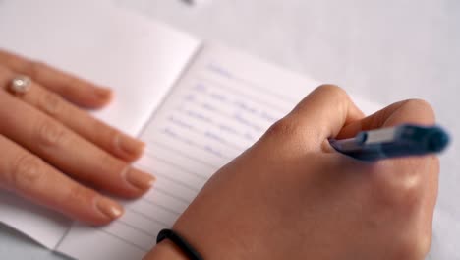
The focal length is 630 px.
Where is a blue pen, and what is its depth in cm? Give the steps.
Position in the image: (393, 142)
Endpoints: (333, 147), (448, 137)
Size in pixels = √((448 - 333)² + (147 - 137)²) = 115 px
Actual size ≈ 5.2 cm
Distance from the camera = focal length × actual size / size in pixels = 630 × 5.2 / 115 = 28.5 cm
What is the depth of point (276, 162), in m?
0.342
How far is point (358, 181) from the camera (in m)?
0.323
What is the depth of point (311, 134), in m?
0.349
